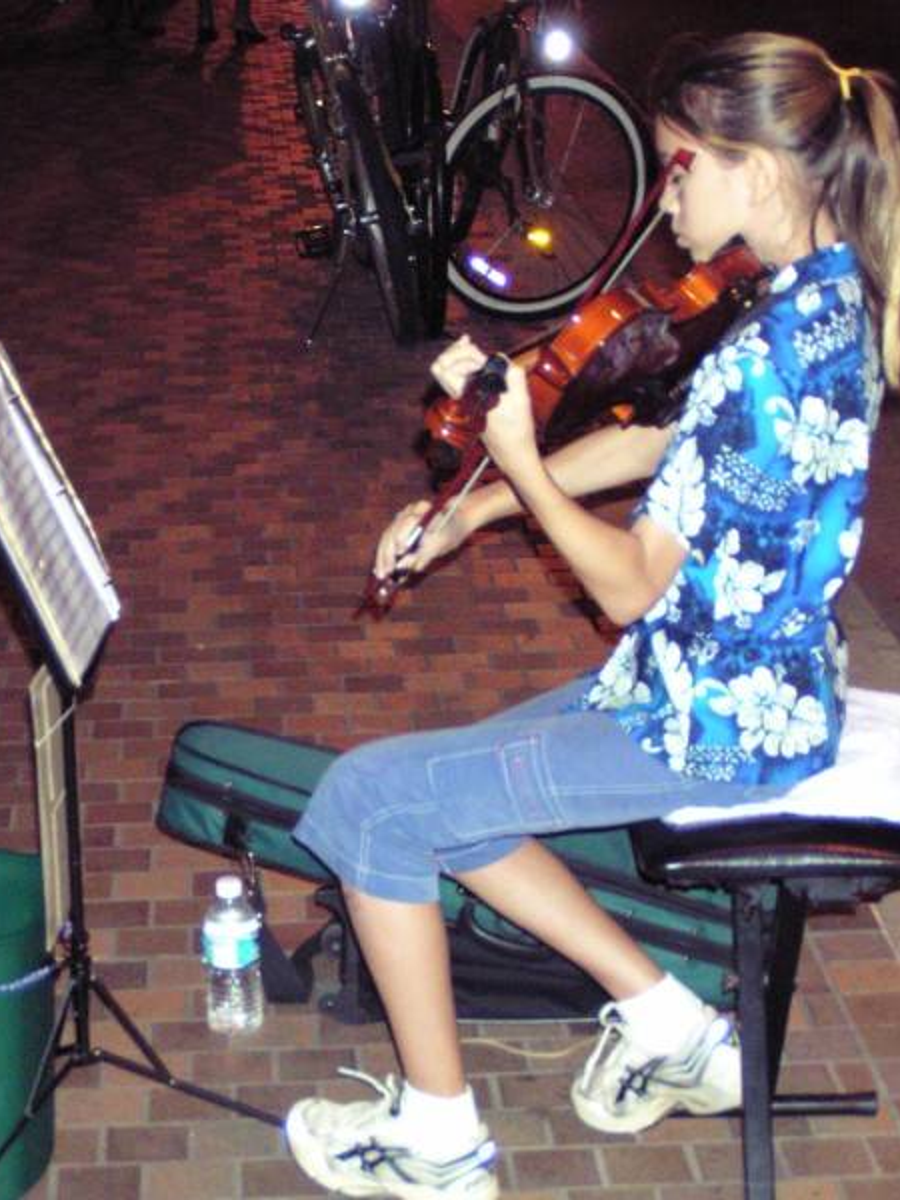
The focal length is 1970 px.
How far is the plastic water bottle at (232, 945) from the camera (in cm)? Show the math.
Edge pixels: (228, 874), (235, 1034)
Real size ≈ 29.7 cm
Apparent size = √((235 − 228)² + (1034 − 874)²) = 160 px
Depth = focal length × real size ÷ apparent size = 1970 × 29.7 ÷ 160 = 365.7 cm
